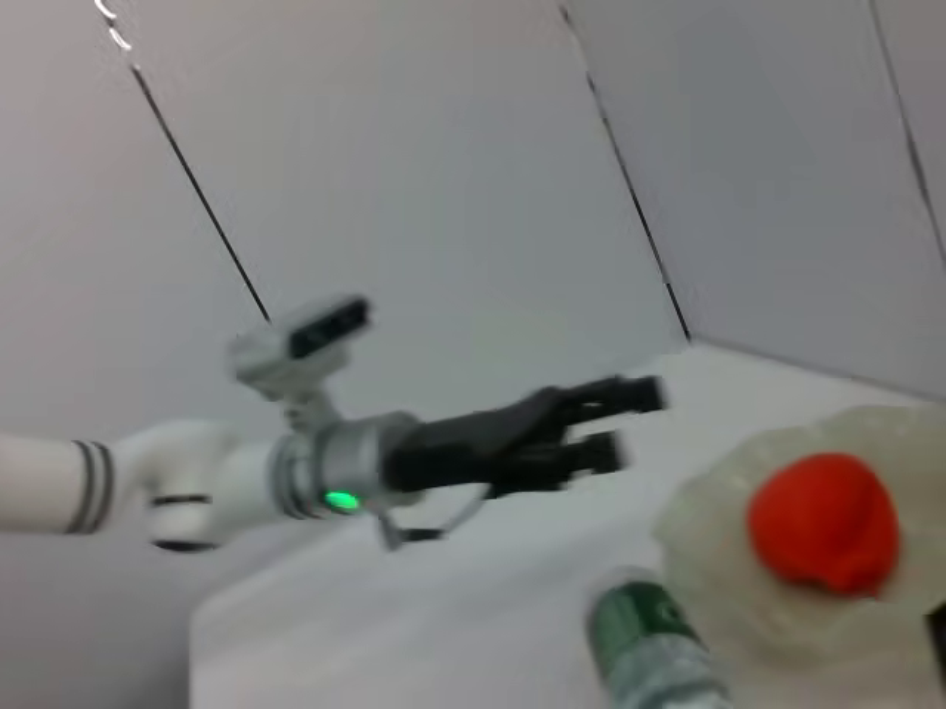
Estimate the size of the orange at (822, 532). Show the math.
Real span ≈ 8.0 cm
Edges: (822, 454), (822, 590)
Span in pixels = 590 − 454 = 136 px
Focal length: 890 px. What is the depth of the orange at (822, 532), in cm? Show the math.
Distance from the camera = focal length × real span / span in pixels = 890 × 8.0 / 136 = 52.4 cm
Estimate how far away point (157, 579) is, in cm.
84.8
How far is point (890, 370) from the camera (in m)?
0.702
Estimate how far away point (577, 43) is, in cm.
89.0
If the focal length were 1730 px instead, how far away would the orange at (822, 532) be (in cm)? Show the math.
Distance from the camera = focal length × real span / span in pixels = 1730 × 8.0 / 136 = 101.8 cm
